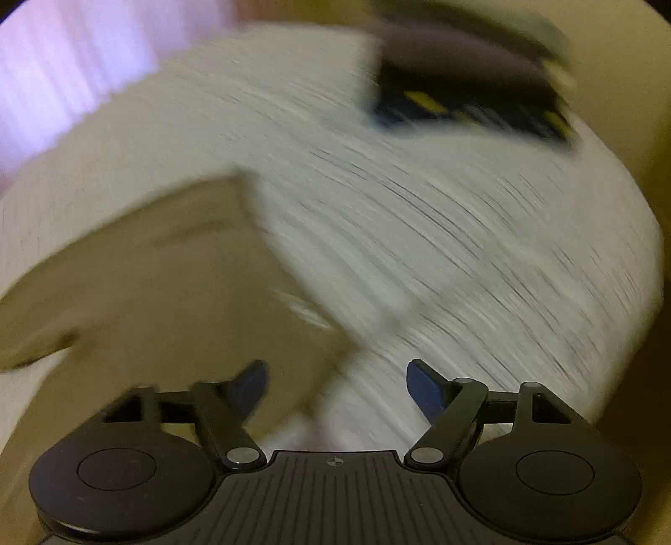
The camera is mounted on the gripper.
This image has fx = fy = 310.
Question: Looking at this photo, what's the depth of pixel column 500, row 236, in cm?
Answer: 26.0 centimetres

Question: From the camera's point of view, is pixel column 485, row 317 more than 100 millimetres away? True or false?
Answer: true

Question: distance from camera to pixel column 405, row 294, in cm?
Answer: 24.8 centimetres

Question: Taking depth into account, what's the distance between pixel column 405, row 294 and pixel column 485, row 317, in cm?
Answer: 6.9 centimetres

